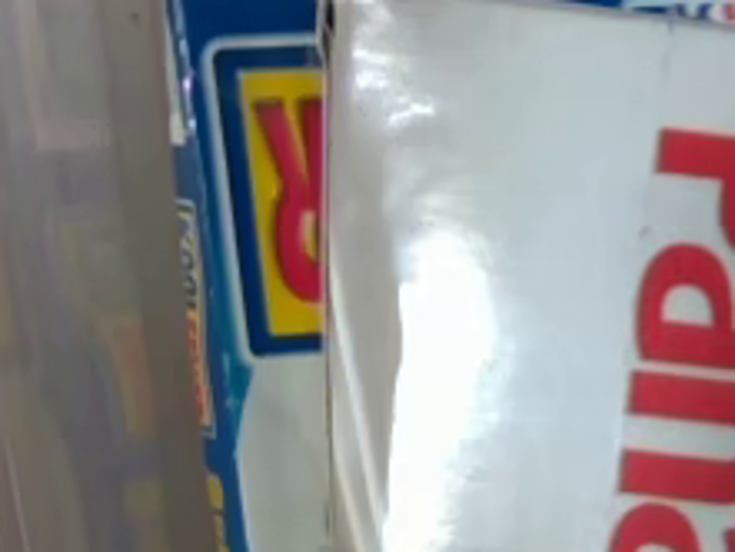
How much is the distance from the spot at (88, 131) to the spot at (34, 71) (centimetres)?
About 1.1 centimetres apart.
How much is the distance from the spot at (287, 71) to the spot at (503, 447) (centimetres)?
About 9.2 centimetres apart.
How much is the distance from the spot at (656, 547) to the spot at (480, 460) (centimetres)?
About 1.2 centimetres apart.
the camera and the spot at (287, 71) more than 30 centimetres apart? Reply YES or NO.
NO
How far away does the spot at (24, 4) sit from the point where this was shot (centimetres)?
Depth: 18.4 centimetres.
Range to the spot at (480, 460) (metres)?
I'd estimate 0.064 metres.
